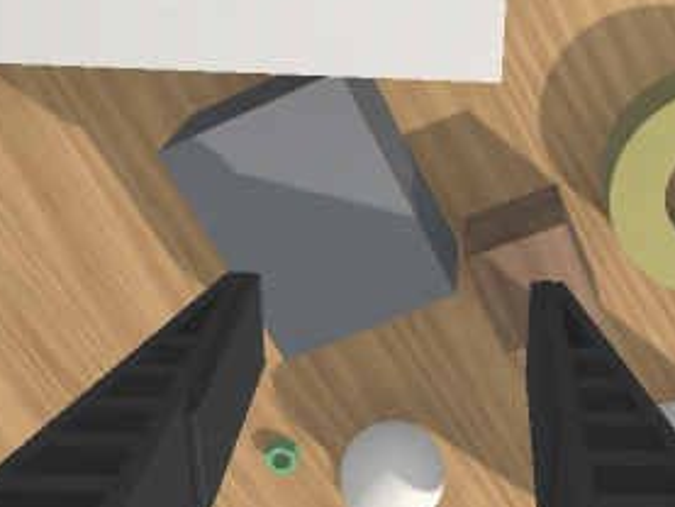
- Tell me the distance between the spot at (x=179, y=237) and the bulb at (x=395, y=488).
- 97 mm
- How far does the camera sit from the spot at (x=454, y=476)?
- 313 mm
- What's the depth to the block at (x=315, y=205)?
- 240 mm
